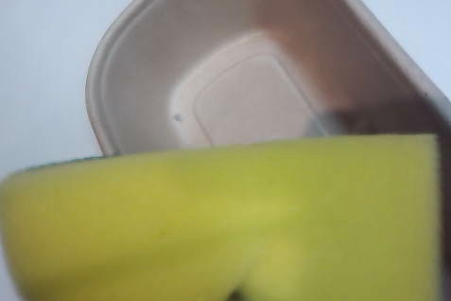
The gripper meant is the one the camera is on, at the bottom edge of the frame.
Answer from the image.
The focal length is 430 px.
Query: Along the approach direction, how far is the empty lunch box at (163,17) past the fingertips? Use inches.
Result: 5.1
